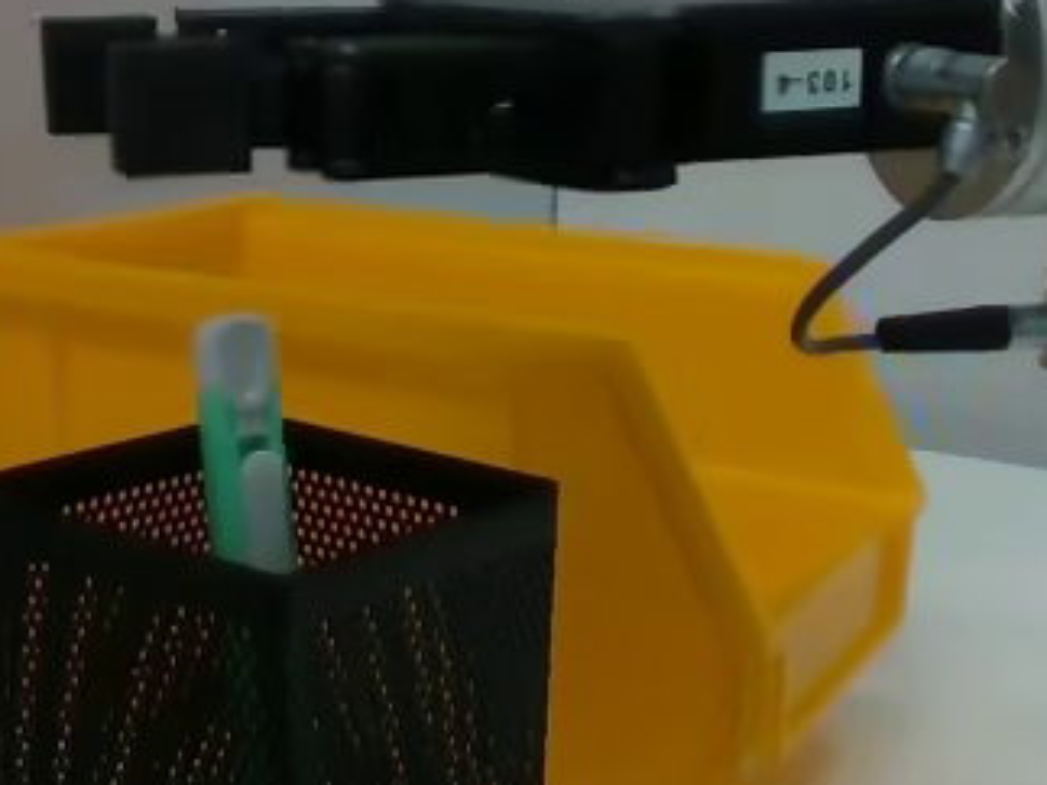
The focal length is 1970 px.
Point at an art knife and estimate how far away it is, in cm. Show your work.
Pixel: (238, 446)
Endpoints: (201, 448), (284, 441)
Size in the image = sqrt((284 - 201)^2 + (448 - 441)^2) = 83 px
True size: about 1.4 cm
Distance = focal length * true size / size in the image = 1970 * 1.4 / 83 = 33.2 cm
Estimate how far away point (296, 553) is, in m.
0.373
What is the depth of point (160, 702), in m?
0.298
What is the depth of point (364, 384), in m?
0.443
